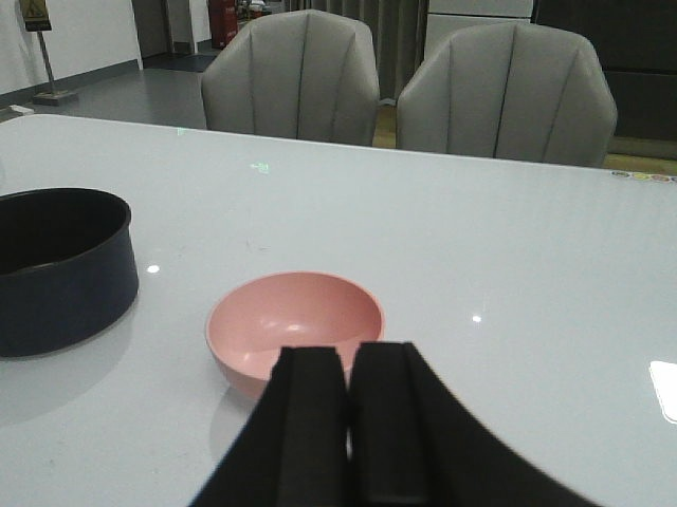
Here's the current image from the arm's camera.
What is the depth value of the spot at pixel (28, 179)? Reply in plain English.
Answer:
Somewhere near 0.792 metres.
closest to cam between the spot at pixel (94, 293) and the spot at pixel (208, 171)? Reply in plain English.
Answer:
The spot at pixel (94, 293), I think.
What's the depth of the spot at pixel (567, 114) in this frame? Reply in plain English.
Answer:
About 1.117 metres from the camera.
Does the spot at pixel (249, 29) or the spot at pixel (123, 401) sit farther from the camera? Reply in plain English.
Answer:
The spot at pixel (249, 29) is further away.
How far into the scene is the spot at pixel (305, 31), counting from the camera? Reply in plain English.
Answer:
I'd say 1.317 metres.
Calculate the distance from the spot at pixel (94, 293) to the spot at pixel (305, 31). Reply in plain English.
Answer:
Around 1.055 metres, point to point.
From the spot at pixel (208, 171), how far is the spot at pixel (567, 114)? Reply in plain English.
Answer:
Just about 0.771 metres.
